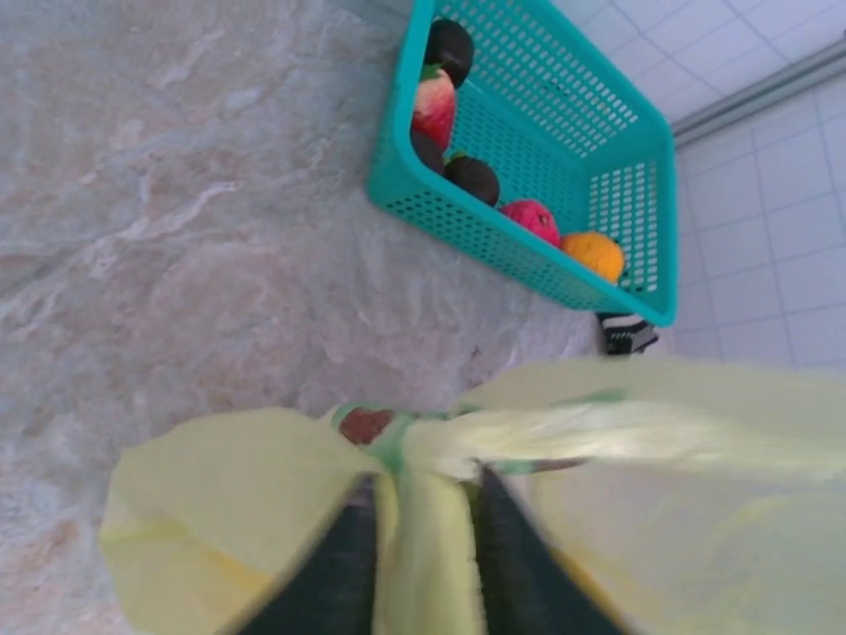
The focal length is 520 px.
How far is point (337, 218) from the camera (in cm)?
42.2
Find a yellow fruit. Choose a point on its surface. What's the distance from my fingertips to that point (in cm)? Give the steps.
Where the fingertips would meet: at (428, 498), depth ≈ 9.6 cm
Yellow fruit: at (595, 250), depth ≈ 52.0 cm
Forward = object depth - fingertip depth = 52.0 - 9.6 = 42.4 cm
Right of the fingertips ≈ 17.3 cm
Down from the fingertips ≈ -10.2 cm
Straight-line distance = sqrt(forward^2 + right^2 + down^2) = sqrt(42.4^2 + 17.3^2 + (-10.2)^2) = 46.9 cm
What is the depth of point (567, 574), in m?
0.060
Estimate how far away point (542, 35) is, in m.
0.503
